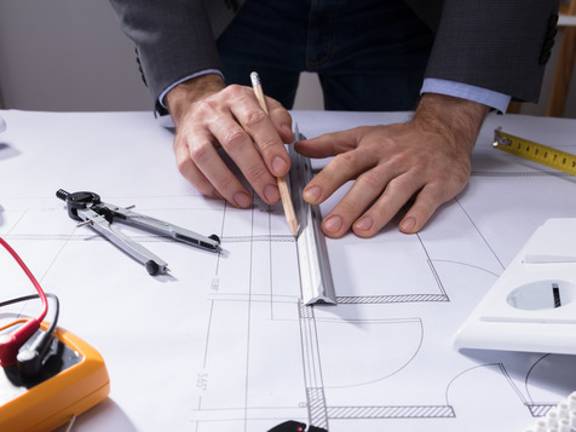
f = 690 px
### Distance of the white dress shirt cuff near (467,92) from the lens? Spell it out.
sixty-five centimetres

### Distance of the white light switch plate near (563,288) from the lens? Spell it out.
forty-one centimetres

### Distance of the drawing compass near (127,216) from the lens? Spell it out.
fifty-three centimetres

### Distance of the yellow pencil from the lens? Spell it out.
fifty-six centimetres

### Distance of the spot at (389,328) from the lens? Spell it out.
forty-two centimetres

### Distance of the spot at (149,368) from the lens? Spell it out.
thirty-nine centimetres

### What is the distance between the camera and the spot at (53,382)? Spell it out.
thirty-four centimetres

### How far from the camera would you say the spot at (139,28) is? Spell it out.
seventy centimetres

